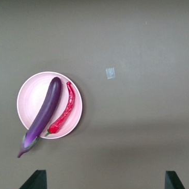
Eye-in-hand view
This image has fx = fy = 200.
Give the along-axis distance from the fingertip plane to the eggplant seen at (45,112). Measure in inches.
15.5 in.
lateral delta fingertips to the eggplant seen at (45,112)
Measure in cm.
19.7 cm left.
